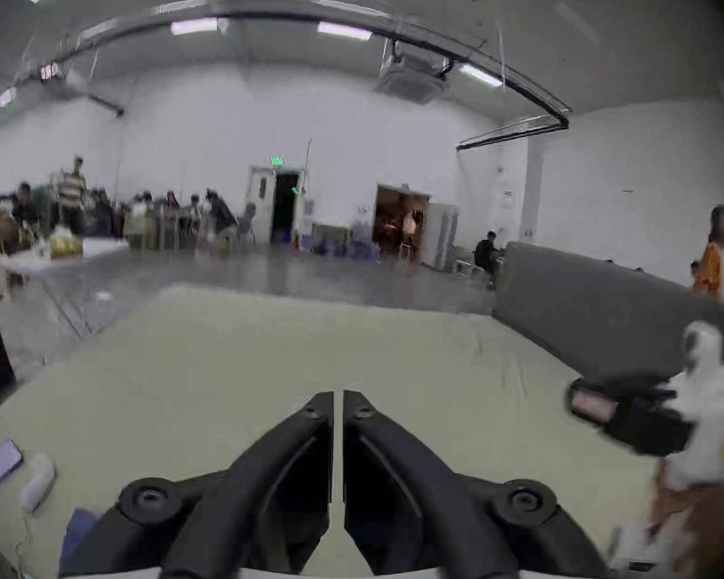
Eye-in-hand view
By my estimate, the spot at <385, 250> is 8.00 m from the camera.
From the camera's viewpoint, the closer of the spot at <140, 406> and the spot at <499, 110> is the spot at <140, 406>.
The spot at <314, 179> lies at roughly 6.42 m from the camera.
The distance of the spot at <499, 110> from the spot at <456, 261> is about 5.13 m.
